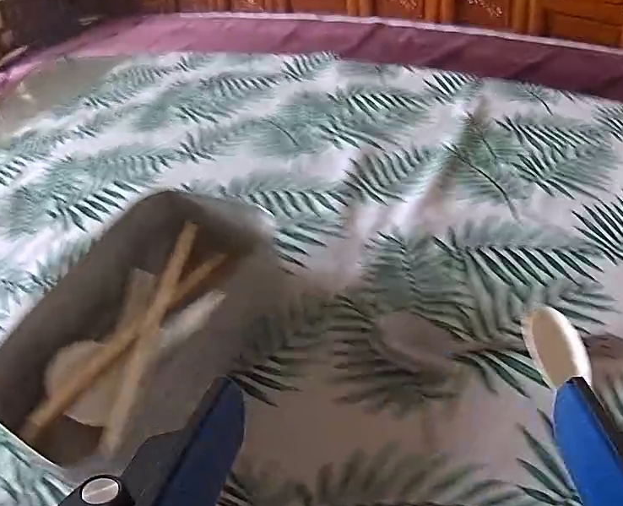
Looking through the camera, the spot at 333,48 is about 1.052 m away.
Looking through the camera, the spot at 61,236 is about 0.449 m away.
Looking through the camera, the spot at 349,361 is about 0.308 m away.
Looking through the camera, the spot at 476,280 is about 0.342 m away.
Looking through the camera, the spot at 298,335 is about 0.328 m away.
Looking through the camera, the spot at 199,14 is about 1.477 m away.
